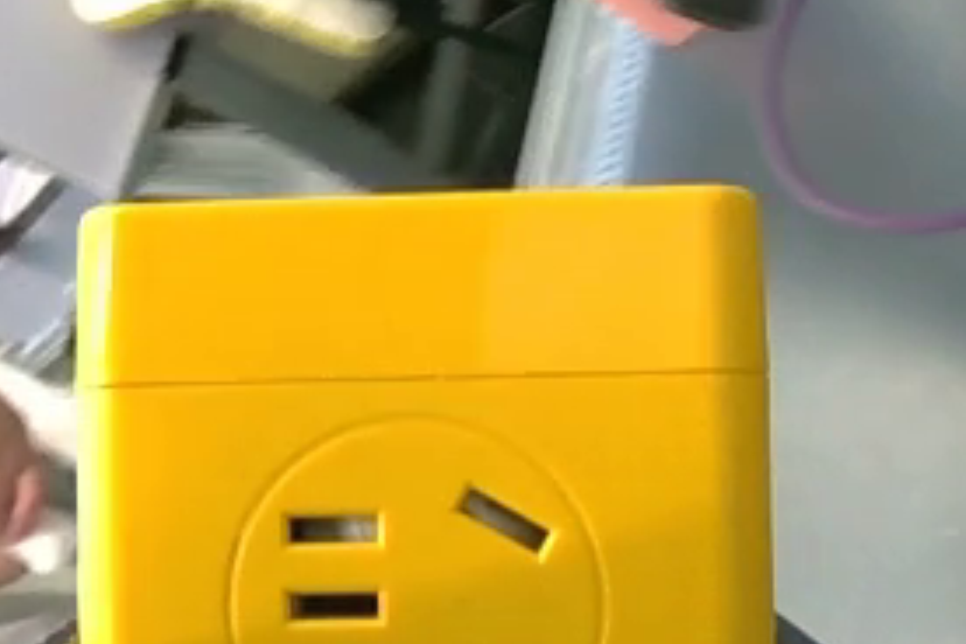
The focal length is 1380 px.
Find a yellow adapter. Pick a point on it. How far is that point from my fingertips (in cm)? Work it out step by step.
Where the fingertips would meet: pixel (438, 617), depth ≈ 14.9 cm
Yellow adapter: pixel (421, 484), depth ≈ 11.1 cm
Ahead = object depth - fingertip depth = 11.1 - 14.9 = -3.8 cm
Right of the fingertips ≈ -0.1 cm
Down from the fingertips ≈ -1.6 cm
Distance = √(ahead² + right² + down²) = √((-3.8)² + (-0.1)² + (-1.6)²) = 4.1 cm
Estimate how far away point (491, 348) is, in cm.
11.1
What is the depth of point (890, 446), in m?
0.554
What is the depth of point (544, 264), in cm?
11.2
